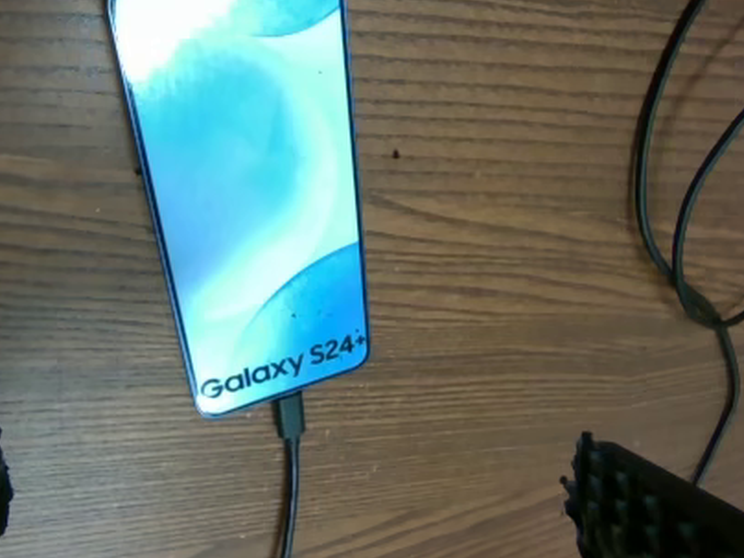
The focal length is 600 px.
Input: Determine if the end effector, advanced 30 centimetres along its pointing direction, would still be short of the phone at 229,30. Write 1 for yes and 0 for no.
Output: 0
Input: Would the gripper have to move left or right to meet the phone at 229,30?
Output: left
